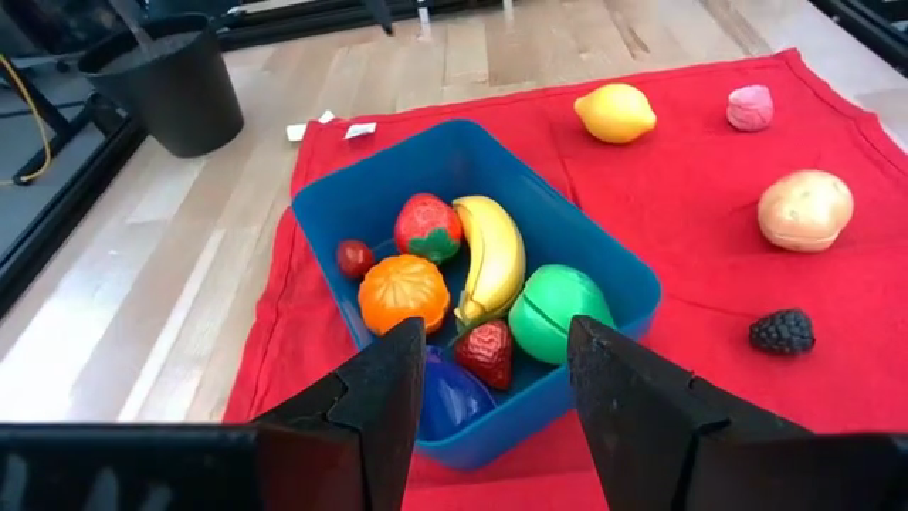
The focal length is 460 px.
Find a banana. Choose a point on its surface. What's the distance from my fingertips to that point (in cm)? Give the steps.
Where the fingertips would meet: at (500, 340), depth: about 11.0 cm
Banana: at (493, 259), depth: about 26.4 cm
Forward = object depth - fingertip depth = 26.4 - 11.0 = 15.4 cm
Right of the fingertips: about 1.0 cm
Down from the fingertips: about -2.0 cm
Distance = sqrt(forward^2 + right^2 + down^2) = sqrt(15.4^2 + 1.0^2 + (-2.0)^2) = 15.6 cm
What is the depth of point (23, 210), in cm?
203.4
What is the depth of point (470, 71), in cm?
47.9
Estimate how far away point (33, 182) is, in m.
2.205
